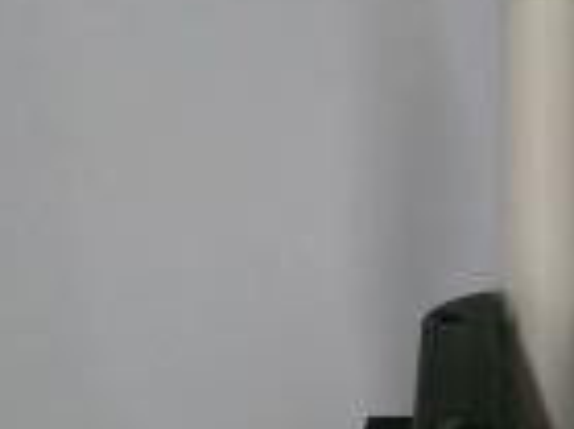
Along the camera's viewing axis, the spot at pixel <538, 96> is 93 millimeters out.
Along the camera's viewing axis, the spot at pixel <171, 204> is 161 millimeters out.
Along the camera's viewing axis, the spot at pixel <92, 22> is 177 millimeters out.
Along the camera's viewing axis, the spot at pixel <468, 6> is 164 millimeters out.
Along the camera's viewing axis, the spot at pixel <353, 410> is 141 millimeters out.
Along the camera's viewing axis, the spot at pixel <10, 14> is 181 millimeters out.
